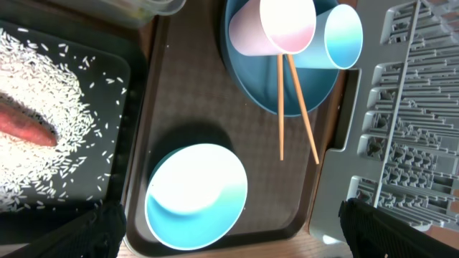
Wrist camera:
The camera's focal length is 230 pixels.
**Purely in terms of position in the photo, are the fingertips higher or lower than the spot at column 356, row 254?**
Higher.

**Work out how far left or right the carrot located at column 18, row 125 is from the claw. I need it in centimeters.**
17.5 centimeters left.

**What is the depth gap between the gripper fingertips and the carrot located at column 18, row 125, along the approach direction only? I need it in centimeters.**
About 10.1 centimeters.

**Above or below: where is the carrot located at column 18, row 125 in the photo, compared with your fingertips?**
Above.

